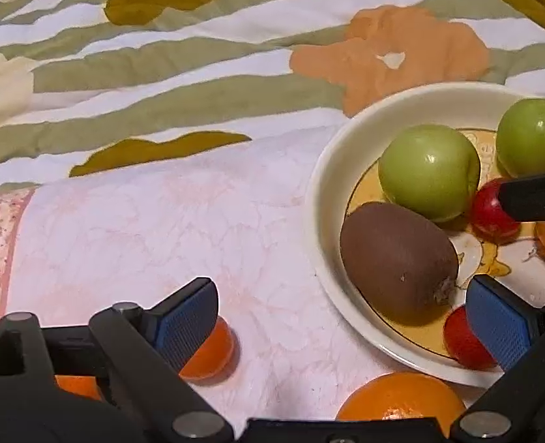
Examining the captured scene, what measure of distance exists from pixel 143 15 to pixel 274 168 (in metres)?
0.607

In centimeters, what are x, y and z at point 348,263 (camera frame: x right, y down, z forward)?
(3.7, 2.1, 23.5)

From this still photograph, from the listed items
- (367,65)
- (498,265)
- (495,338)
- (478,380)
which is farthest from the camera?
(367,65)

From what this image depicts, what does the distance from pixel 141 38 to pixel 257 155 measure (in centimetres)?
52.4

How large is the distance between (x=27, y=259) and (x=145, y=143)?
0.340 m

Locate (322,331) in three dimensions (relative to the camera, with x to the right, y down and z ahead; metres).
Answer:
(0.025, 0.057, 0.246)

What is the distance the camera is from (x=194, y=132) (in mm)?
610

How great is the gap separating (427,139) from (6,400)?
0.735 feet

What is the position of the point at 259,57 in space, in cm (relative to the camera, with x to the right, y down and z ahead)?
(-2.3, -23.1, 66.3)

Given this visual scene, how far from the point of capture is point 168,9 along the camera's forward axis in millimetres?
764

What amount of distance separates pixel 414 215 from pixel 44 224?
24.7 centimetres

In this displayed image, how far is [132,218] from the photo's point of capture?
0.309 metres

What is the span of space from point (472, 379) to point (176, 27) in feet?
2.348

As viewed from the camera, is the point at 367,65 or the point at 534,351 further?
the point at 367,65

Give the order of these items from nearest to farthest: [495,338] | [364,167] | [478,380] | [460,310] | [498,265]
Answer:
[495,338] → [478,380] → [460,310] → [498,265] → [364,167]

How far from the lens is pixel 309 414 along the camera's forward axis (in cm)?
22.2

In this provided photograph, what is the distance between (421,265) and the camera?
0.704 ft

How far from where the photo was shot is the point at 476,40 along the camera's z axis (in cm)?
61.3

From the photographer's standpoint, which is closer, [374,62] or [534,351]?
[534,351]

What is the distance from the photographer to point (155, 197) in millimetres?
317

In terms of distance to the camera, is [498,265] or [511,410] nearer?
[511,410]

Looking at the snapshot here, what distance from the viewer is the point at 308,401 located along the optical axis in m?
0.226

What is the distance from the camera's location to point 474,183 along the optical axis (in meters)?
0.239
